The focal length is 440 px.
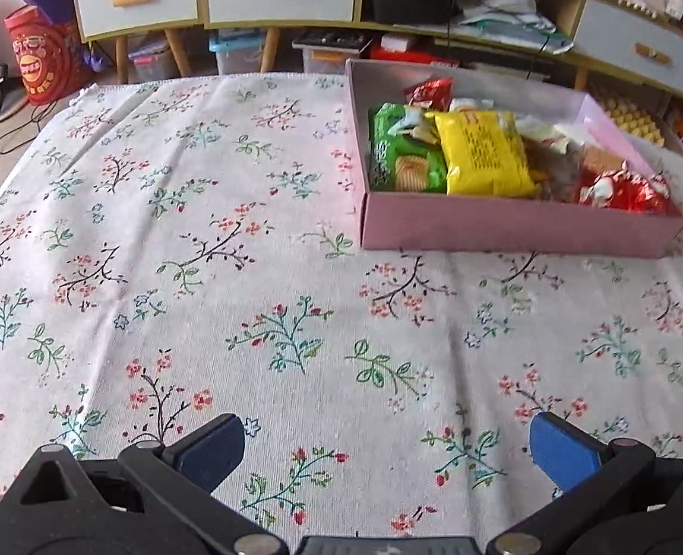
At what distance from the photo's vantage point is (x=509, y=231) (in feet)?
0.868

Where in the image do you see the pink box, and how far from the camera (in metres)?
[515, 234], 0.268 metres

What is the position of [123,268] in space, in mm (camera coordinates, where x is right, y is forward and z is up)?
(-140, 261, 8)

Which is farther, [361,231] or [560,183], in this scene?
[560,183]

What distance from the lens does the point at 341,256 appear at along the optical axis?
0.881ft

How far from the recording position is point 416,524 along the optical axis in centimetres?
16.9

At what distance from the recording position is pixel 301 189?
0.308 m

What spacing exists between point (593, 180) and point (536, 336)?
14.2 cm

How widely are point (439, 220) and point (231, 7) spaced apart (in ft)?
3.206

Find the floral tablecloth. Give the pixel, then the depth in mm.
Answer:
(165,243), 275 mm

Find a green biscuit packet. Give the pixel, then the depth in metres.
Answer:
[405,160], 0.267 metres

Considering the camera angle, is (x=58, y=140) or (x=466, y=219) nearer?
(x=466, y=219)

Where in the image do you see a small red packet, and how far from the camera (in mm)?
(430, 92), 356 mm

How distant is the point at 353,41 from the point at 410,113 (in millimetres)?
845

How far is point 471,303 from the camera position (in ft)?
0.820

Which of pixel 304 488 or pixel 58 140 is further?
pixel 58 140

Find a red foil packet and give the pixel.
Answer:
[625,193]

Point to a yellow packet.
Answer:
(486, 154)

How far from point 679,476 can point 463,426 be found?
135 mm

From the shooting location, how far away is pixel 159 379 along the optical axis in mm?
213

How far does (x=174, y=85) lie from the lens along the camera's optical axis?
16.52 inches

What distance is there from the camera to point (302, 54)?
3.639 feet

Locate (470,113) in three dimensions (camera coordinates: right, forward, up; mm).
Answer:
(84, 275, 112)
